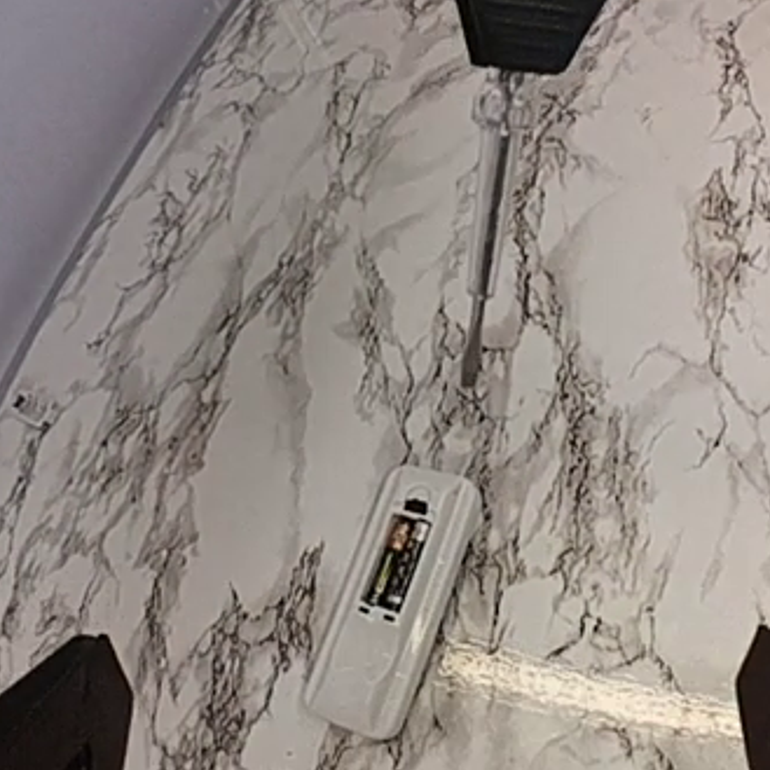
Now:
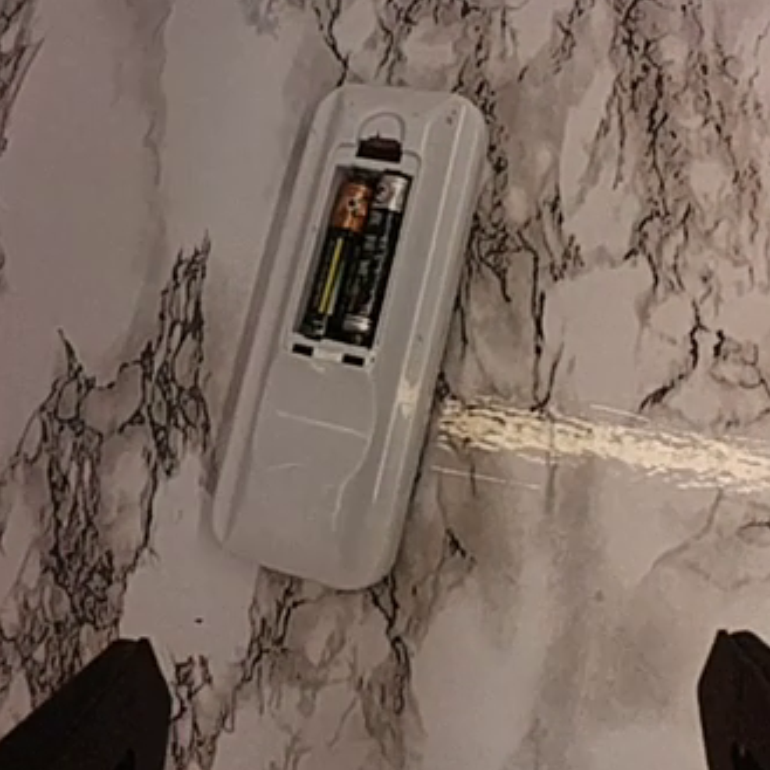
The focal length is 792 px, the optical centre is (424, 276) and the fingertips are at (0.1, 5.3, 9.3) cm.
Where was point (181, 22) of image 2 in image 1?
[317, 405]
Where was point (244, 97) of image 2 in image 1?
[351, 460]
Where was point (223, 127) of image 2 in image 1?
[337, 477]
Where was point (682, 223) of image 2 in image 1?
[585, 555]
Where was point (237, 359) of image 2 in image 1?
[331, 611]
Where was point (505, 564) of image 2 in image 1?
[462, 737]
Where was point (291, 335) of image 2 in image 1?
[359, 601]
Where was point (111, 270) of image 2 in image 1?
[264, 552]
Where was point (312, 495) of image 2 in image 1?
[359, 685]
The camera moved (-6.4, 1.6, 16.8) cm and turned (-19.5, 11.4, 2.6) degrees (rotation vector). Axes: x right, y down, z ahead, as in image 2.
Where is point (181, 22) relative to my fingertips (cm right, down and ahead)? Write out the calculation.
Match in image 1: (317, 405)
Lens distortion: too large to triangulate
Estimated depth: about 25.8 cm
Right of the camera: about -8.5 cm
Down from the camera: about -8.9 cm
From the fingertips = (right, down, depth) - fingertips = (-8.5, -8.9, 25.8) - (0.1, 5.3, 9.3) = (-8.6, -14.2, 16.5) cm
Would closing now pinch that exact spot? no
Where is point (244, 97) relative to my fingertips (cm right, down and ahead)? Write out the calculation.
Match in image 1: (351, 460)
Lens distortion: too large to triangulate
Estimated depth: about 24.3 cm
Right of the camera: about -5.7 cm
Down from the camera: about -5.7 cm
From the fingertips = (right, down, depth) - fingertips = (-5.7, -5.7, 24.3) - (0.1, 5.3, 9.3) = (-5.8, -11.0, 15.0) cm
Would closing now pinch that exact spot? no
